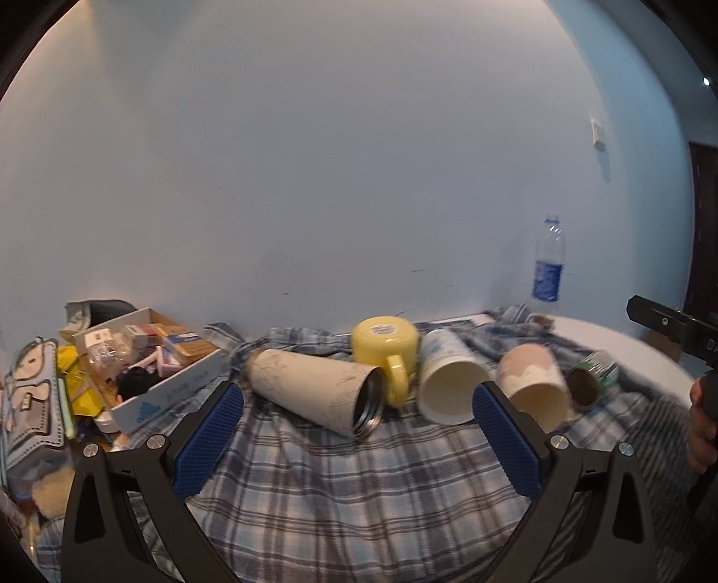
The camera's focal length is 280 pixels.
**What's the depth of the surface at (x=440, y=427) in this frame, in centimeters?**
28.7 cm

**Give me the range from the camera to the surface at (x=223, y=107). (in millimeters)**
352 mm

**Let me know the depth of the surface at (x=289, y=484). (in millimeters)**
221 mm

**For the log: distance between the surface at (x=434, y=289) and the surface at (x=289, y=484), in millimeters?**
451 mm

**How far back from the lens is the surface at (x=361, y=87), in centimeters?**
39.2 cm

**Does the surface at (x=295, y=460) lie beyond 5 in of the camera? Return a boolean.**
True

